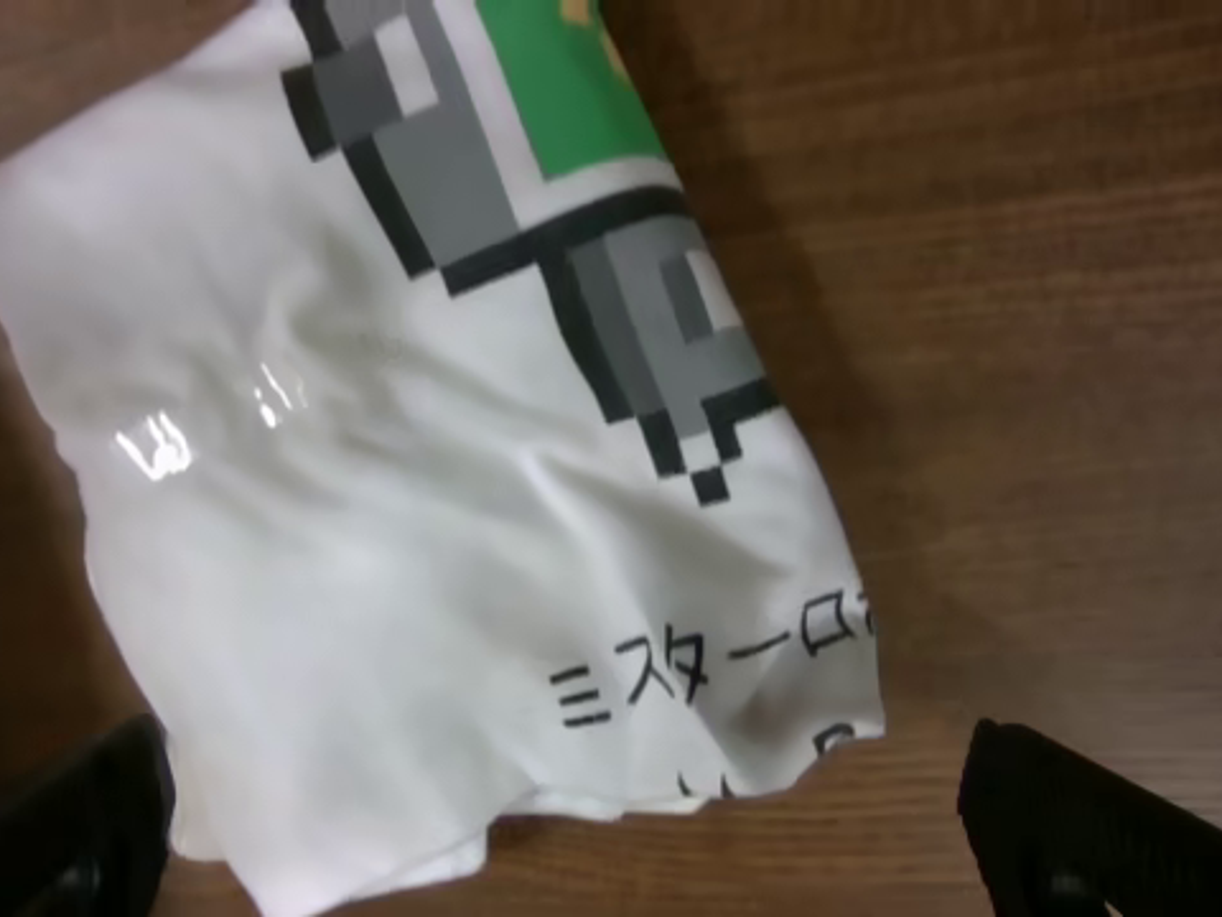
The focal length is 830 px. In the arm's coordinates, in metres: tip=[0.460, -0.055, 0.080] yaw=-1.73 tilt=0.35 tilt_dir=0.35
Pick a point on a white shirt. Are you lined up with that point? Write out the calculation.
White shirt: pixel (418, 485)
Going straight down, the gripper lands at: (642, 607)
Offset right in the picture ≈ -0.042 m
Offset up in the picture ≈ 0.022 m
Picture right, in the arm's axes = (cos(yaw), sin(yaw)) = (cos(-1.73), sin(-1.73)) = (-0.159, -0.987)
Picture up, in the arm's axes = (-sin(yaw), cos(yaw)) = (0.987, -0.159)
Move = offset right · picture right + offset up · picture up = -0.042 · (-0.159, -0.987) + 0.022 · (0.987, -0.159) = (0.028, 0.038) m
Target = tip + move = (0.460, -0.055) + (0.028, 0.038) = (0.488, -0.017) m
Length of the move = √(0.028² + 0.038²) = 0.047 m
Lined up (within 0.02 m)? 0.047 ≥ 0.02, so no
